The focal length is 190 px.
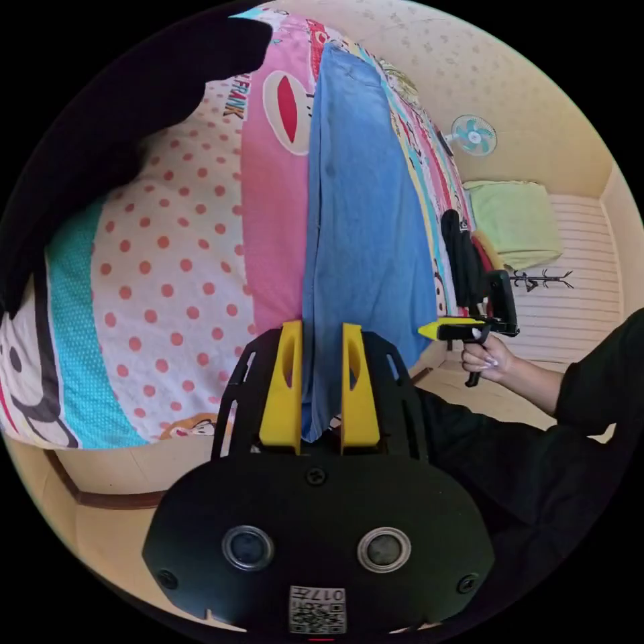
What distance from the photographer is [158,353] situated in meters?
0.10

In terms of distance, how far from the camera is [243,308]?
0.14 m

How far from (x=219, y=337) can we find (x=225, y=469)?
108 mm

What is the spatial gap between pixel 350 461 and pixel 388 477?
13 mm

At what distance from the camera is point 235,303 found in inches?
5.44

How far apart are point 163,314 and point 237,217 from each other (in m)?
0.10

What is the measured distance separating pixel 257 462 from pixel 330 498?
0.03 meters

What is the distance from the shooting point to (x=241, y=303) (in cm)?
14.0

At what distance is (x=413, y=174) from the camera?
379mm

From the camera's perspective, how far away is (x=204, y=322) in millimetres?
124

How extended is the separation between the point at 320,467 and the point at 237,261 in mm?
147

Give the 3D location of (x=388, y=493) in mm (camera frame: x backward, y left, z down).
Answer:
(-40, -18, 47)

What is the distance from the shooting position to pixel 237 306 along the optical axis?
0.14 m

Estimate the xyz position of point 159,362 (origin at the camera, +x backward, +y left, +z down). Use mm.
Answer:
(-101, 119, 24)

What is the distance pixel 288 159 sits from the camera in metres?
0.14

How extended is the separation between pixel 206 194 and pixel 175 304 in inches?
3.68

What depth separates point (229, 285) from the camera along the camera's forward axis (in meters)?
0.13

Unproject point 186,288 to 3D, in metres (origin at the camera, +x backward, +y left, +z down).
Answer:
(-0.113, 0.102, -0.029)
